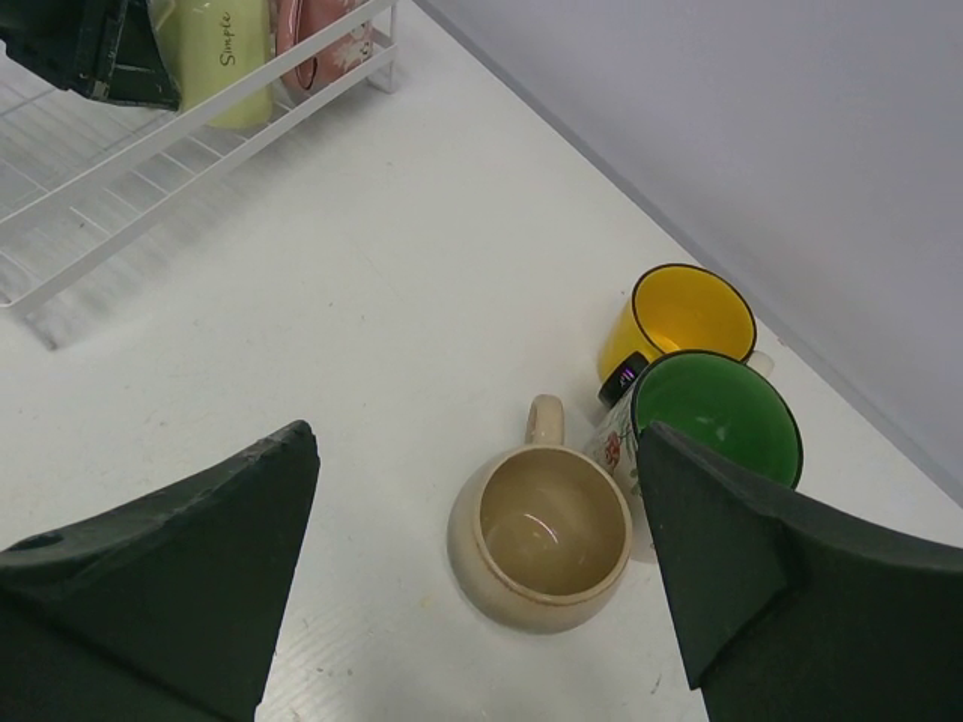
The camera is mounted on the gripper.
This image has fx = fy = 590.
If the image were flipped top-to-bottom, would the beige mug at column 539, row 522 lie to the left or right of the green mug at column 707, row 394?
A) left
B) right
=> A
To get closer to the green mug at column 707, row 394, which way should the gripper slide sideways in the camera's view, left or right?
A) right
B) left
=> A
